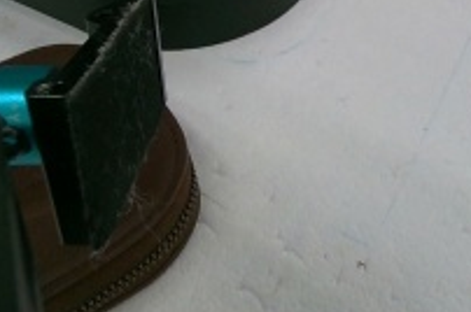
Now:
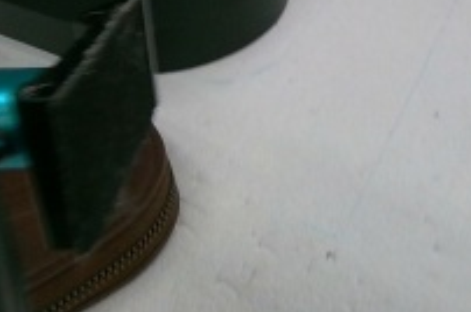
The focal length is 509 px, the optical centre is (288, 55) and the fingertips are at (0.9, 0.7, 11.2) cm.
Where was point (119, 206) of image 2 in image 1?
[131, 202]
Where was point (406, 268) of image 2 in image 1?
[443, 284]
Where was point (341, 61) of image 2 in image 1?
[373, 43]
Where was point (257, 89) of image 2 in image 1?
[282, 72]
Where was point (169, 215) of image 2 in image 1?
[190, 214]
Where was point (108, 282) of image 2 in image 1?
[126, 287]
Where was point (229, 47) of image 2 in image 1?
[253, 24]
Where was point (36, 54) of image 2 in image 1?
[45, 22]
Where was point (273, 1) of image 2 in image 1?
out of view
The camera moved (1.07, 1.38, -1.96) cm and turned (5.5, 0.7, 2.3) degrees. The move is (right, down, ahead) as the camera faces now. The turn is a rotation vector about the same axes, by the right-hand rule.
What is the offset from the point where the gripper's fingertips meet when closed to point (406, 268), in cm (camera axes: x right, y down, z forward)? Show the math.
Match in image 1: (443, 284)
Lens distortion: small
With the camera's turn undone = (443, 284) rotated by (-5.5, -0.7, -2.3) degrees = (454, 338)
Parallax in y = 338 − 268 = 70 px
Pixels from centre = 338 − 55 = 283 px
Depth = (focal length × move down − pixels from centre × move ahead) ÷ parallax = (509 × 1.38 − 283 × (-1.96)) ÷ 70 = (702.42 − (-554.68)) ÷ 70 = 1257.1 ÷ 70 = 18.0 cm
Right of the camera = (x − centre x) × depth ÷ focal length = (406 − 288) × 18.0 ÷ 509 = 4.2 cm
Down from the camera = (y − centre y) × depth ÷ focal length = (268 − 55) × 18.0 ÷ 509 = 7.5 cm
From the fingertips = (right, down, depth) − fingertips = (4.2, 7.5, 18.0) − (0.9, 0.7, 11.2) = (3.3, 6.8, 6.8) cm
Between the fingers? no
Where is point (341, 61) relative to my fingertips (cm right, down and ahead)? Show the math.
Match in image 1: (373, 43)
Lens distortion: small
With the camera's turn undone = (373, 43) rotated by (-5.5, -0.7, -2.3) degrees = (367, 89)
Parallax in y = 89 − 61 = 28 px
Pixels from centre = 89 − 55 = 34 px
Depth = (focal length × move down − pixels from centre × move ahead) ÷ parallax = (509 × 1.38 − 34 × (-1.96)) ÷ 28 = (702.42 − (-66.64)) ÷ 28 = 769.06 ÷ 28 = 27.5 cm
Right of the camera = (x − centre x) × depth ÷ focal length = (341 − 288) × 27.5 ÷ 509 = 2.9 cm
Down from the camera = (y − centre y) × depth ÷ focal length = (61 − 55) × 27.5 ÷ 509 = 0.3 cm
From the fingertips = (right, down, depth) − fingertips = (2.9, 0.3, 27.5) − (0.9, 0.7, 11.2) = (2.0, -0.4, 16.3) cm
Between the fingers? no
